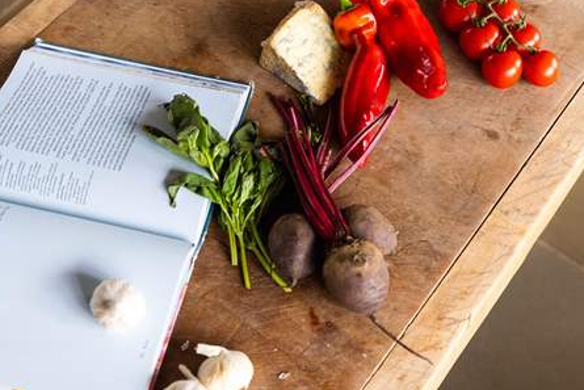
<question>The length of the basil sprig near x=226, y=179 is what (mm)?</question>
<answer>203 mm.</answer>
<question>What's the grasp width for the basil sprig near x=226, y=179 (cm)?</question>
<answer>9.5 cm.</answer>
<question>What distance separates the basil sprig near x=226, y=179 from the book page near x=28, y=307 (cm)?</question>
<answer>20.8 cm.</answer>
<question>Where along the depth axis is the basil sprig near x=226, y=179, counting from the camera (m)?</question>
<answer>1.107 m.</answer>
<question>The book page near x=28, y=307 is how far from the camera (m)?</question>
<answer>1.061 m.</answer>
